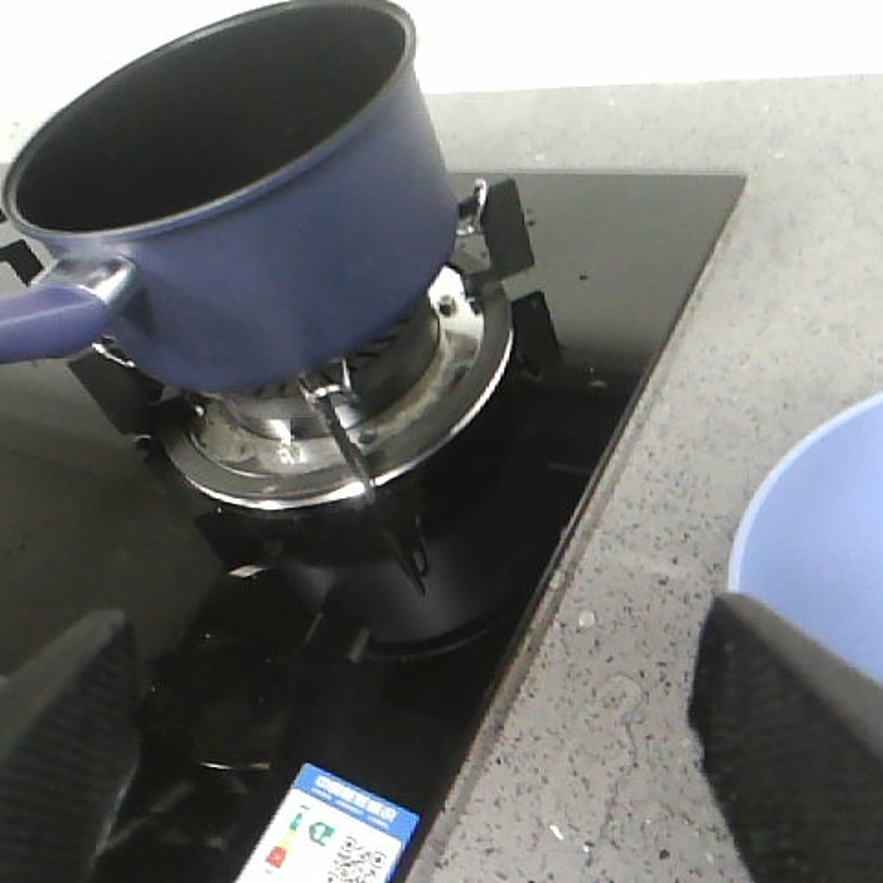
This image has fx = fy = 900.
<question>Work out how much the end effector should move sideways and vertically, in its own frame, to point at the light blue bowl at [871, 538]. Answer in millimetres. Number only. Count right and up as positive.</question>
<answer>(+133, -54)</answer>
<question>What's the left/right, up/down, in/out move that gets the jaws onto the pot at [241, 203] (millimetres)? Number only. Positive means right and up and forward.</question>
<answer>(-55, +35, +196)</answer>
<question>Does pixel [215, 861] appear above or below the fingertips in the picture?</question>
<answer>below</answer>
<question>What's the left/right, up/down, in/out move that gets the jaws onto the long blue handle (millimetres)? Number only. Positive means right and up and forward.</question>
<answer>(-116, +1, +180)</answer>
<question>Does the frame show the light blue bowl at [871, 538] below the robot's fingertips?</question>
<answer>no</answer>
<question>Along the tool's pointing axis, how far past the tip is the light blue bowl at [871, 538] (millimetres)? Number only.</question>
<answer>136</answer>
